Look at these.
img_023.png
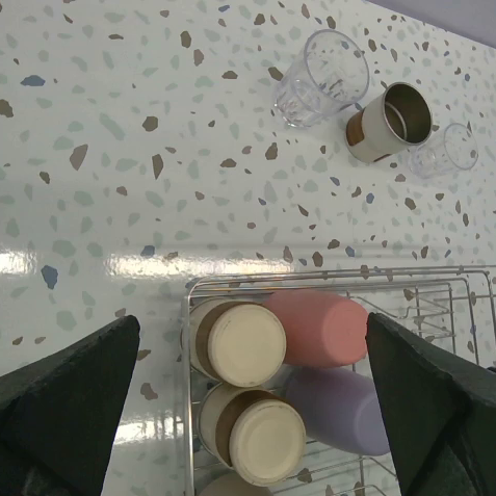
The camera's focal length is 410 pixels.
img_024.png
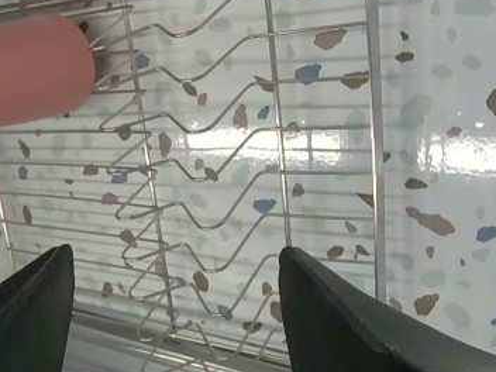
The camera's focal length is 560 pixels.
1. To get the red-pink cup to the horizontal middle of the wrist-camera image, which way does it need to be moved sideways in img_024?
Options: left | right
right
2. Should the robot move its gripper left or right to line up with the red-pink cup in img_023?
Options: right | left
right
